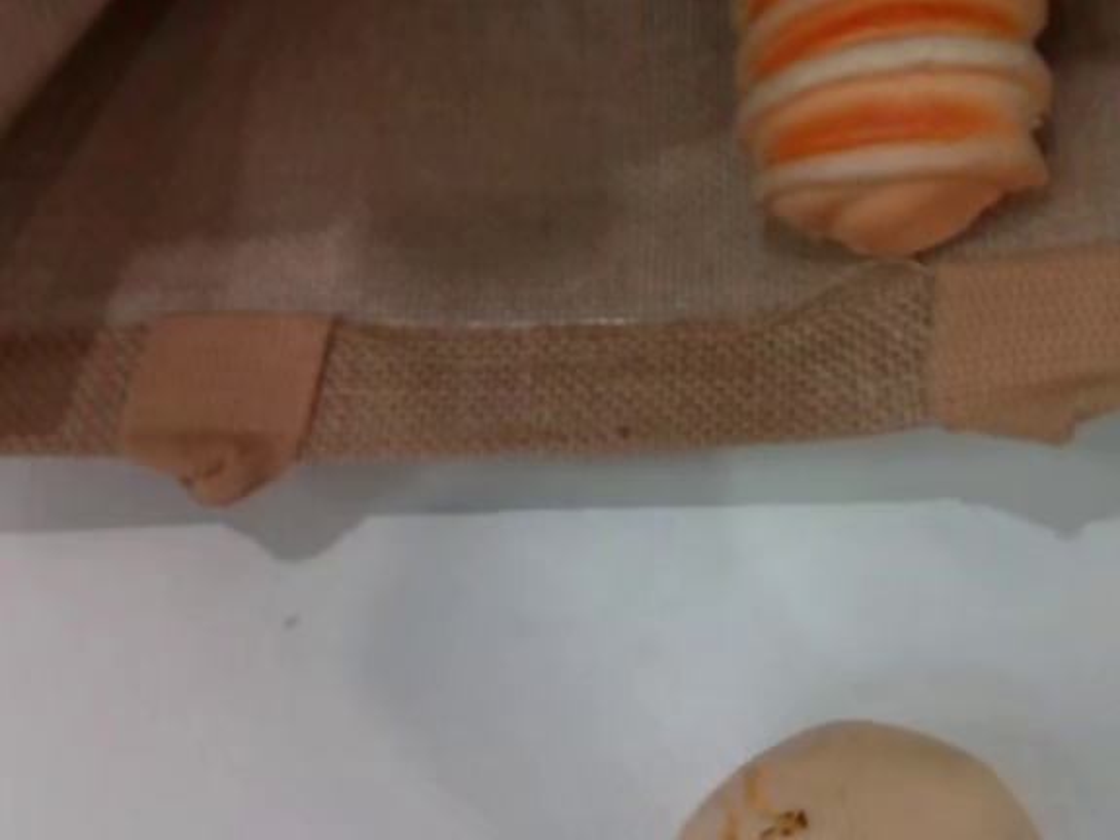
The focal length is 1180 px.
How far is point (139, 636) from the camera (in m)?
0.256
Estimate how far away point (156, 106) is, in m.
0.289
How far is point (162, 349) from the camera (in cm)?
25.3
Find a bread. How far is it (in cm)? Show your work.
Location: (895, 80)
Opposite edges: (737, 84), (1046, 68)
Apparent span = √((1046 − 737)² + (84 − 68)²) = 309 px
Physical span ≈ 5.8 cm
Distance from the camera = focal length × physical span / apparent span = 1180 × 5.8 / 309 = 22.1 cm
